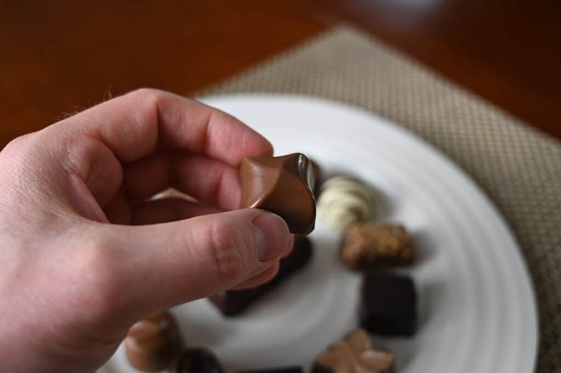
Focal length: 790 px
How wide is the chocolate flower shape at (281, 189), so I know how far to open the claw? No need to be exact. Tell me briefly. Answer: My estimate is 3 centimeters.
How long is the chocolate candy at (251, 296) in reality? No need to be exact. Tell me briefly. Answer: 4 centimeters end to end.
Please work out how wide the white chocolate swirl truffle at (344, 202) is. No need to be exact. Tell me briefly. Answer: I'd put it at 2 centimeters.
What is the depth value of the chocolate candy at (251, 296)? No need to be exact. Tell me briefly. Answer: Close to 29 centimeters.
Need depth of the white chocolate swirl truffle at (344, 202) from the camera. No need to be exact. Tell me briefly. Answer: 32 centimeters.
